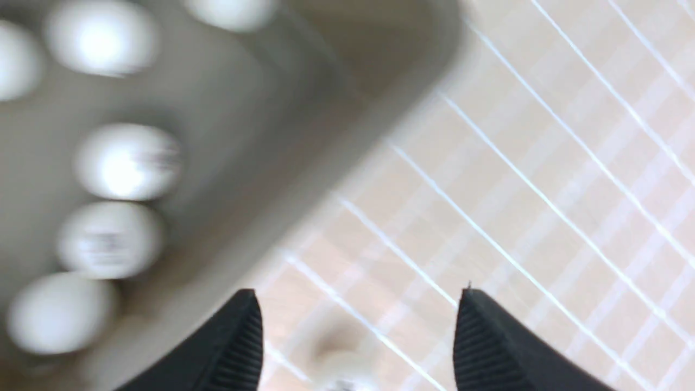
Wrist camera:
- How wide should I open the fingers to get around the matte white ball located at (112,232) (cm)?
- About 4.0 cm.
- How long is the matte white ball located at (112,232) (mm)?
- My estimate is 58 mm.
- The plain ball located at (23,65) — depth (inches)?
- It's 10.5 in away.
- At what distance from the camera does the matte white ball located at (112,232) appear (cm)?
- Maybe 24.9 cm.
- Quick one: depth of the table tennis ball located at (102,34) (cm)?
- The depth is 23.9 cm.
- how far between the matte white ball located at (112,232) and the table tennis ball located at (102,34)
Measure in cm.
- Close to 9.7 cm.
